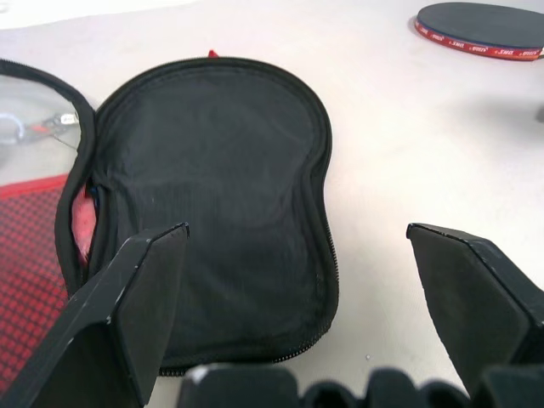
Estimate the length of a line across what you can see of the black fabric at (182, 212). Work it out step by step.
Physical size ≈ 12.2 cm
Endpoints: (97, 217), (324, 206)
Apparent size = √((324 - 97)² + (217 - 206)²) = 227 px
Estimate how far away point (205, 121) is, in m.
0.255
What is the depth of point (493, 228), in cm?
19.2
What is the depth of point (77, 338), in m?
0.055
